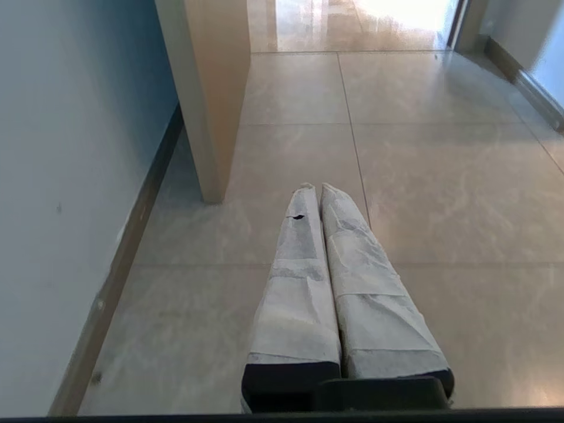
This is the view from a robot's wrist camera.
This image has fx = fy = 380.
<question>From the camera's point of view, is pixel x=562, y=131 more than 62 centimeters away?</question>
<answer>Yes</answer>
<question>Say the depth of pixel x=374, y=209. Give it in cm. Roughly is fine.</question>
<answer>106</answer>
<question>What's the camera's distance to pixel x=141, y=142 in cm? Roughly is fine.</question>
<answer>105</answer>
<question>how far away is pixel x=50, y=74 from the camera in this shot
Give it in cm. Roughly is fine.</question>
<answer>65</answer>
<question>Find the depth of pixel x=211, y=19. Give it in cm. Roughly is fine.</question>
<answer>94</answer>
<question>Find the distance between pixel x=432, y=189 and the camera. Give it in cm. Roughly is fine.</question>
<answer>111</answer>
